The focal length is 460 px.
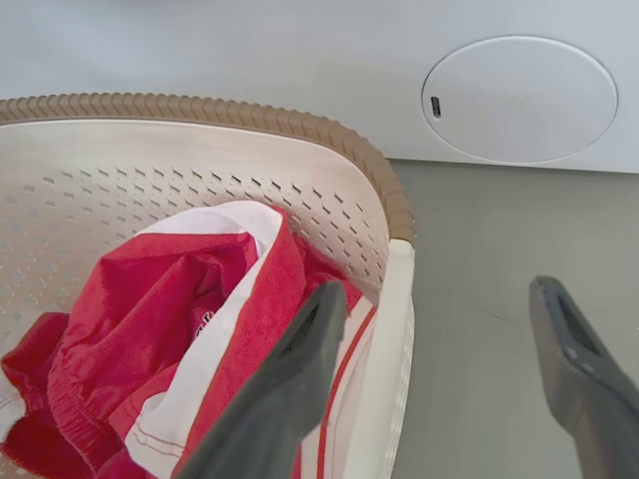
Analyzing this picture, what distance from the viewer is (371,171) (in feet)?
0.606

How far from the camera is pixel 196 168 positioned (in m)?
0.249

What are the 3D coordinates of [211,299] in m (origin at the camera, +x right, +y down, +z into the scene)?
(-0.061, 0.035, 0.290)

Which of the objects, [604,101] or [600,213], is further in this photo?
[600,213]

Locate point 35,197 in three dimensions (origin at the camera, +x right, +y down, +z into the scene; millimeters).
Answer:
(-160, -25, 299)

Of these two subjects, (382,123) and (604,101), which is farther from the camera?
(382,123)

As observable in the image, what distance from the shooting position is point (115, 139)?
25.0 centimetres

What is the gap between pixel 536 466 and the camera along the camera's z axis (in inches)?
9.72

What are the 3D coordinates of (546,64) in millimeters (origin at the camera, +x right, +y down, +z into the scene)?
(97, -76, 178)

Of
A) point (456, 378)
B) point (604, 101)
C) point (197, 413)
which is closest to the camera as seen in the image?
point (604, 101)

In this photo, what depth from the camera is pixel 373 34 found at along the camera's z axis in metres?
0.194

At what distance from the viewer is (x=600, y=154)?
0.228 meters

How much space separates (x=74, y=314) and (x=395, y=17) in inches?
8.95

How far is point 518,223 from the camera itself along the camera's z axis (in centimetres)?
29.7

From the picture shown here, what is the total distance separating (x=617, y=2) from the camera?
0.456 feet

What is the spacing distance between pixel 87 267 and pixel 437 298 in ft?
0.775

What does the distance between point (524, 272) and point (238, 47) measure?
0.217 meters

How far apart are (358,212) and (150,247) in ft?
0.395

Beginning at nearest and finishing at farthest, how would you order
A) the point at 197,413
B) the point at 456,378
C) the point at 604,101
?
the point at 604,101 < the point at 197,413 < the point at 456,378

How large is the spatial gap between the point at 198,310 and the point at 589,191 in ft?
0.863

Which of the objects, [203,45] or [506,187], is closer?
[203,45]

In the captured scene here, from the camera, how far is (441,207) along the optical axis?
1.053ft

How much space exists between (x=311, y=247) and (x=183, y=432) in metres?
0.108
